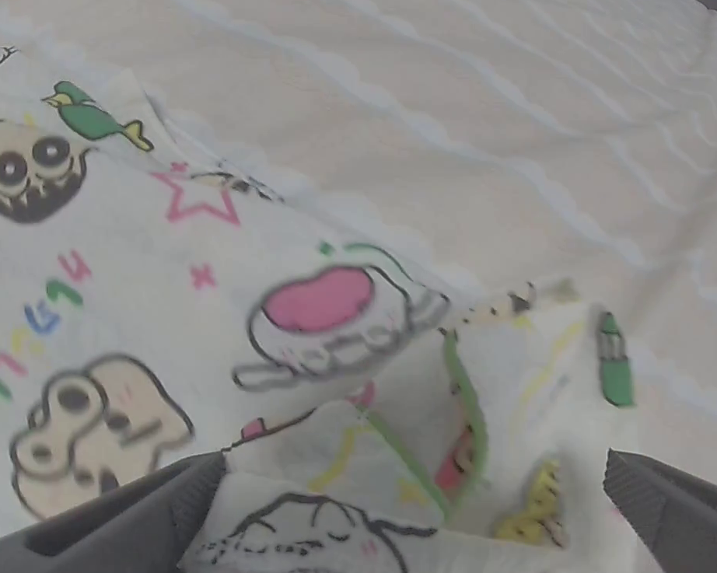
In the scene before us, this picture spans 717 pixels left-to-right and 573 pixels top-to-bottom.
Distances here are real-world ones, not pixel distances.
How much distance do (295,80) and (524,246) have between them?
0.14m

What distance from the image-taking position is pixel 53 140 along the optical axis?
0.324 ft

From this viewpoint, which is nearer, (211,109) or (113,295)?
(113,295)

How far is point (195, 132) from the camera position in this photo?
0.542ft

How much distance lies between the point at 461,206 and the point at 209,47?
0.15 metres

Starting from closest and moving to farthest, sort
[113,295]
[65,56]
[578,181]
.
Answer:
[113,295]
[65,56]
[578,181]

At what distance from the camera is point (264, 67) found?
18.9 centimetres

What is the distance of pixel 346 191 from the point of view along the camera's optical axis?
173 mm

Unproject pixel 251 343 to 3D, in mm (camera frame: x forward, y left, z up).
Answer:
(106, 28, -15)

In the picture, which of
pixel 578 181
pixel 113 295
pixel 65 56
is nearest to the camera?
pixel 113 295

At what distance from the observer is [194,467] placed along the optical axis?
0.09 m

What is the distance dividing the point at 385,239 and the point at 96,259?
0.11 metres

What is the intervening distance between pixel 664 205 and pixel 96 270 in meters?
0.32

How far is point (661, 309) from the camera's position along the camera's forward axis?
19.0cm

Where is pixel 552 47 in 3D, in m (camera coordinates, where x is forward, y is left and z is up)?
(0.280, -0.160, 0.201)

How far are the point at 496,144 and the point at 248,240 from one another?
0.16m

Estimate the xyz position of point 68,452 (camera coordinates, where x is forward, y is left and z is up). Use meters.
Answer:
(0.088, 0.075, -0.043)

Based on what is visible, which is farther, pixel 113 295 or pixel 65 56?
pixel 65 56

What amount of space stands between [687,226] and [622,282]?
99 millimetres

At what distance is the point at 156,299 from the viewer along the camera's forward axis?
0.340 ft

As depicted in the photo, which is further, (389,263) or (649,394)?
(649,394)

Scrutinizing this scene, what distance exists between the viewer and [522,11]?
0.961ft

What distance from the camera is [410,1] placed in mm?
249
